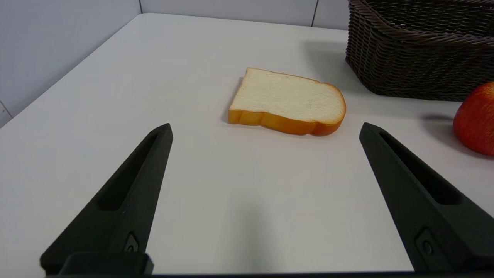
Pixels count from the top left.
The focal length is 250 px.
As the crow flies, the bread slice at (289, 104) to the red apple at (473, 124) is 0.205 m.
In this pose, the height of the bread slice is 0.020 m.
